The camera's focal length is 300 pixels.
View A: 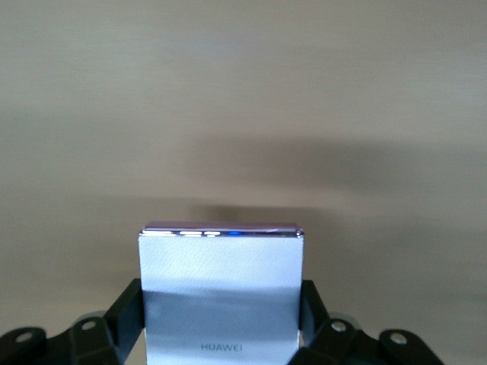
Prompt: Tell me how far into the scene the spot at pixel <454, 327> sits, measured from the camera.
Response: Somewhere near 21.6cm.

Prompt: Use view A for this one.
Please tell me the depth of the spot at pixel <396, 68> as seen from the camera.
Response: Close to 17.5cm.

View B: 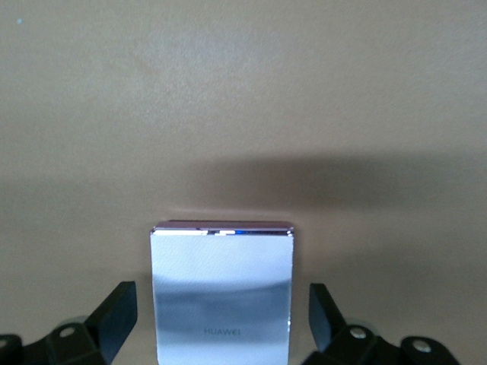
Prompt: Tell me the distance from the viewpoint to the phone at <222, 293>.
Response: Close to 15.3cm.

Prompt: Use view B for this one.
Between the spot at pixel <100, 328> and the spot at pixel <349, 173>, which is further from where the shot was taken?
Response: That's the spot at pixel <349, 173>.

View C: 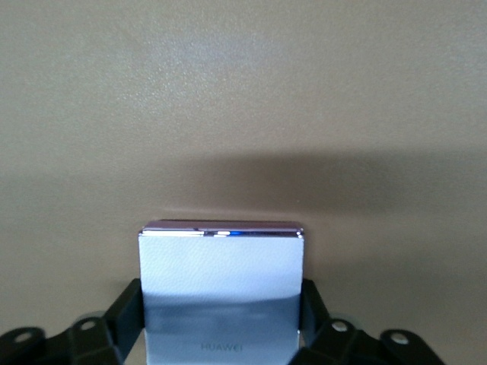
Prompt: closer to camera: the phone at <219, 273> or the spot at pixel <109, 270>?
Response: The phone at <219, 273> is nearer.

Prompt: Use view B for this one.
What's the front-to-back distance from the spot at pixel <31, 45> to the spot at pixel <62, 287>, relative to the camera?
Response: The spot at pixel <62, 287> is 2.4cm farther back.

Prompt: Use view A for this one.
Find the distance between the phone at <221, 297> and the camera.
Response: Its depth is about 13.3cm.

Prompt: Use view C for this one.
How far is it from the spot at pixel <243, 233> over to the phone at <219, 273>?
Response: Close to 2.1cm.

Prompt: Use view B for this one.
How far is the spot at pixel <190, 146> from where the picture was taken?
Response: Looks like 15.9cm.

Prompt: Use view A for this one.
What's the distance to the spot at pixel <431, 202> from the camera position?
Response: Somewhere near 19.4cm.

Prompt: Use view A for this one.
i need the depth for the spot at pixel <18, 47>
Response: Its depth is about 18.0cm.

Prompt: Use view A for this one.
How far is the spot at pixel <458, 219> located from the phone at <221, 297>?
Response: That's roughly 16.9cm.

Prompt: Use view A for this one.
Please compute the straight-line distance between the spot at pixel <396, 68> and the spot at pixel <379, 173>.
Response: Straight line: 6.4cm.

